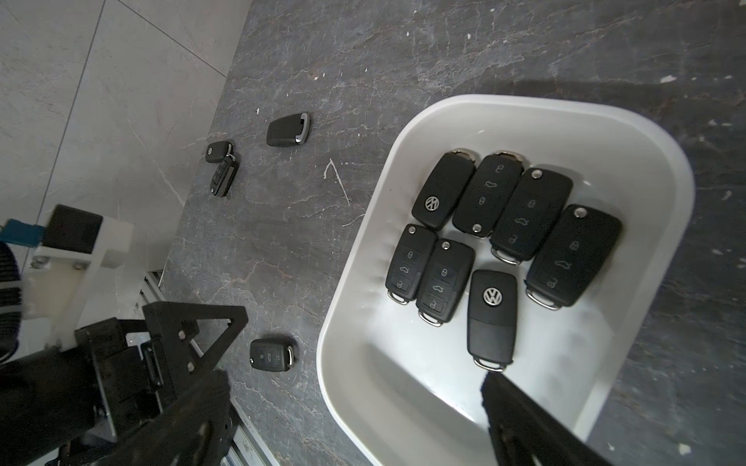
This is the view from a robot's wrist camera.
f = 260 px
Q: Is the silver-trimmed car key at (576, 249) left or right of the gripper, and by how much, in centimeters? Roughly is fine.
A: right by 14
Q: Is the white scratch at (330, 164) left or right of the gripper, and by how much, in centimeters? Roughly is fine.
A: left by 4
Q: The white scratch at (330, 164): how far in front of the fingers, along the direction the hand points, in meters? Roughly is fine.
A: 0.27
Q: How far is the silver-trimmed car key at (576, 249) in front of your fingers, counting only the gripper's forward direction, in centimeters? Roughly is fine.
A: 9
